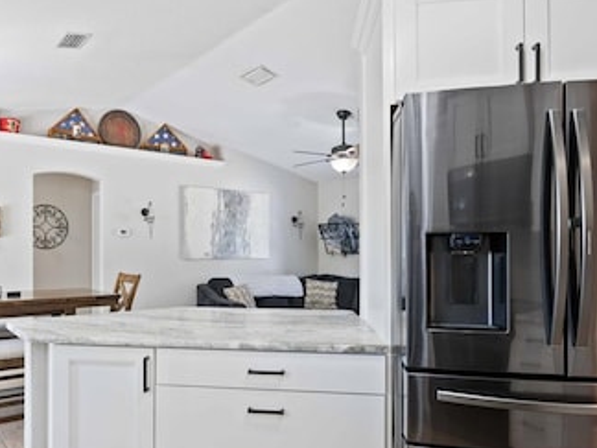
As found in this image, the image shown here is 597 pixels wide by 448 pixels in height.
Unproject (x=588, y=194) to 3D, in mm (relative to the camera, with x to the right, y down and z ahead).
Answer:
(771, -75, 1588)

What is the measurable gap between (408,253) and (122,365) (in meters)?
1.13

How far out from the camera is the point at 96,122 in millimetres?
6156

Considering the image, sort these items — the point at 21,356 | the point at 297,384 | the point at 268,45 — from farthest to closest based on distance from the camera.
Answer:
the point at 268,45
the point at 21,356
the point at 297,384

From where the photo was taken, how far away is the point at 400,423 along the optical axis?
1.73m

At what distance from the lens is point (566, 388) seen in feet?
5.28

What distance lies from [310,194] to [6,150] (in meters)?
4.92

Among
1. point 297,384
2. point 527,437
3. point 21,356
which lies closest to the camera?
point 527,437

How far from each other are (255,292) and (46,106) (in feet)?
11.6

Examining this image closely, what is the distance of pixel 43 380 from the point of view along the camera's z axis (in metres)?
2.04

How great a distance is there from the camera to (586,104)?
5.36 feet

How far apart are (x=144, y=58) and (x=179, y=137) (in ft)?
9.79

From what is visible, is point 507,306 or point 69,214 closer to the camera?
point 507,306

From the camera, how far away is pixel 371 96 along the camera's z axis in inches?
95.7

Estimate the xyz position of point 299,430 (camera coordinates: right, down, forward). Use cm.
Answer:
(0, 75, 195)

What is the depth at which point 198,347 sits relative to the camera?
1.96m

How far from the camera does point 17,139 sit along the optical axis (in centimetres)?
522

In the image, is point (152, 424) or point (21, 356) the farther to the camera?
point (21, 356)

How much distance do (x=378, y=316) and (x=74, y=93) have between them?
3969 millimetres

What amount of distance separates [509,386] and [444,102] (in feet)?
2.75

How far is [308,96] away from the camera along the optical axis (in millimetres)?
5462

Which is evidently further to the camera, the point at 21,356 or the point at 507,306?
the point at 21,356

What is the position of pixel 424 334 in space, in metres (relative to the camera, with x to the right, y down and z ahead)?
(0.37, 0.33, 1.66)
